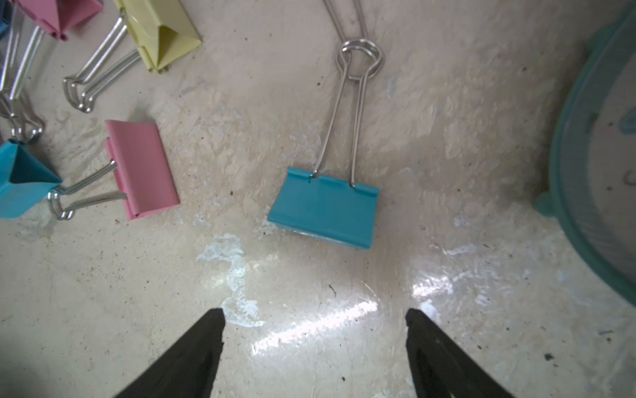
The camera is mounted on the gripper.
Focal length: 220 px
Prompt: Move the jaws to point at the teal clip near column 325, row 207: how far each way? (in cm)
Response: Right: 0.5 cm; up: 3.3 cm.

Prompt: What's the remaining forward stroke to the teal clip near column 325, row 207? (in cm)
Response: 3.7 cm.

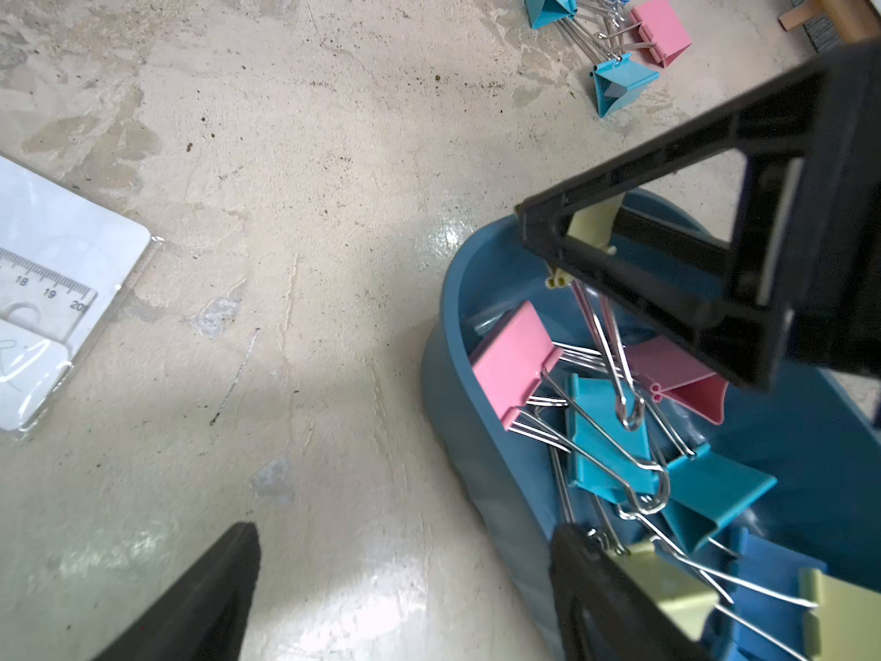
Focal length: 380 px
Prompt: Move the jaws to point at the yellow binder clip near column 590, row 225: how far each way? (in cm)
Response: Right: 6.3 cm; up: 5.8 cm.

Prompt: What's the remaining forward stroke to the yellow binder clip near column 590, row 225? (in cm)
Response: 7.5 cm.

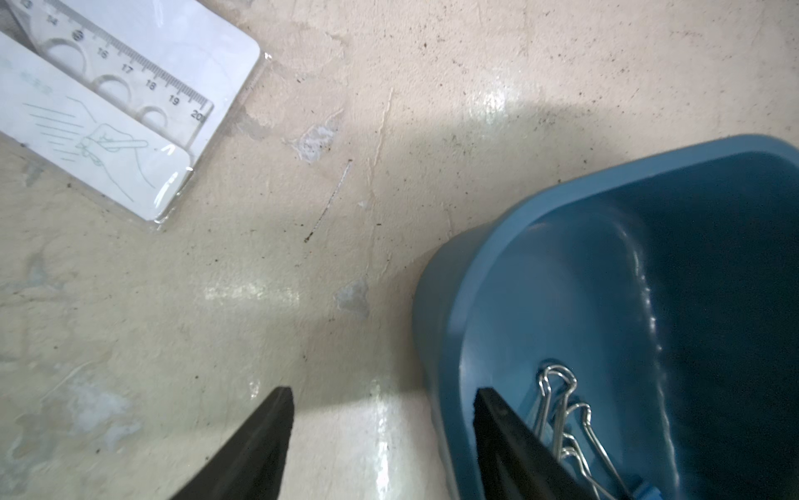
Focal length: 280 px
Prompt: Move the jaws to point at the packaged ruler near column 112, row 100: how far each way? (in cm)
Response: Left: 10.3 cm; up: 8.6 cm.

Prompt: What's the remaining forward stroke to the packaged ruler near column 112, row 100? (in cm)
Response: 5.2 cm.

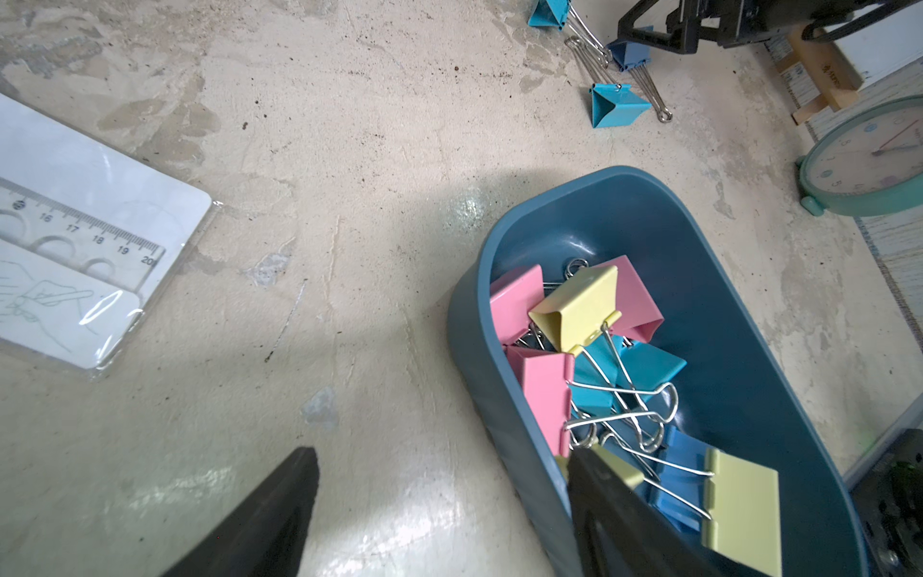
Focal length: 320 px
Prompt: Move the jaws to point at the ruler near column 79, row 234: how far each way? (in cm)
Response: Left: 15.0 cm; up: 4.5 cm.

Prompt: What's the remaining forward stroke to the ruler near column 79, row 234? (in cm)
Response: 6.2 cm.

